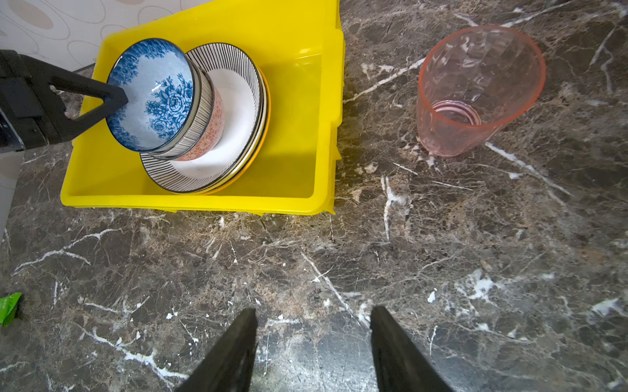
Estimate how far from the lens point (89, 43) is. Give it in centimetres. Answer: 50.4 centimeters
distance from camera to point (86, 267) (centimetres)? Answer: 39.0 centimeters
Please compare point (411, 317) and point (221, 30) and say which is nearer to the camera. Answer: point (411, 317)
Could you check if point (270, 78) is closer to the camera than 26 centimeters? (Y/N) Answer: N
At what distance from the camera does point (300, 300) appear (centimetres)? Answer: 26.9 centimeters
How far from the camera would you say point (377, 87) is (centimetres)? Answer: 29.2 centimeters
